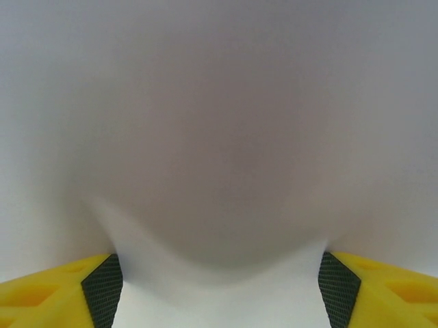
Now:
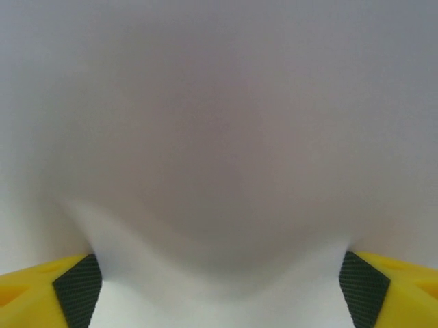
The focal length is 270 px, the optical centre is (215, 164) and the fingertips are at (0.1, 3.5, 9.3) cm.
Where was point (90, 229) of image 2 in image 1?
[114, 230]
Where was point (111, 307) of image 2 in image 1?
[131, 307]
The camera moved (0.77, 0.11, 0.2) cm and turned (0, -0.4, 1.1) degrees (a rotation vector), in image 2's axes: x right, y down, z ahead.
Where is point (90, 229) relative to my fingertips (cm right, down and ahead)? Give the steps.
Same point in image 1: (114, 230)
Lens distortion: small
Corrected for the turn = (114, 230) rotated by (0, 0.4, -1.1) degrees = (117, 232)
Parallax in x = 117 − 90 = 27 px
Pixels from centre = 117 − 215 = -98 px
Depth = (focal length × move right − pixels from centre × move ahead) / parallax = (270 × 0.77 − (-98) × 0.2) / 27 = (207.9 − (-19.6)) / 27 = 227.5 / 27 = 8.4 cm
Right of the camera = (x − centre x) × depth / focal length = (90 − 215) × 8.4 / 270 = -3.9 cm
Down from the camera = (y − centre y) × depth / focal length = (229 − 164) × 8.4 / 270 = 2.0 cm
From the fingertips = (right, down, depth) − fingertips = (-3.9, 2.0, 8.4) − (0.1, 3.5, 9.3) = (-4.0, -1.5, -0.9) cm
Between the fingers? maybe
